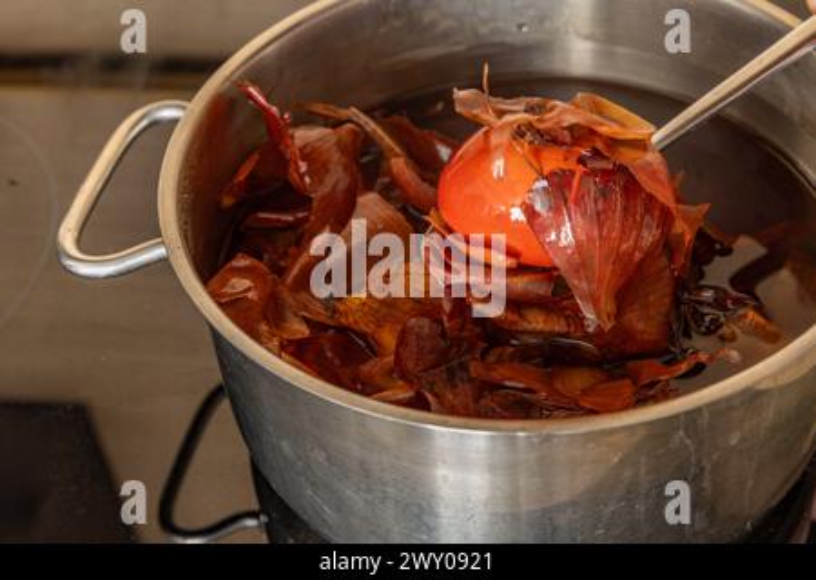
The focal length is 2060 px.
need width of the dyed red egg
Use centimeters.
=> 4.3 centimetres
